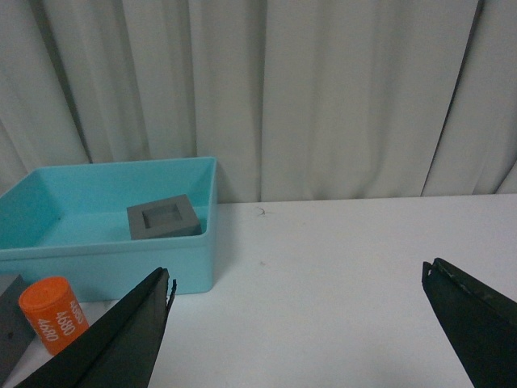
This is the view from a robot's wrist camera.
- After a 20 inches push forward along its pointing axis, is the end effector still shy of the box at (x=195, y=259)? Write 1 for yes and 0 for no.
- 0
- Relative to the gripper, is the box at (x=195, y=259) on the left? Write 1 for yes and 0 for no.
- 1
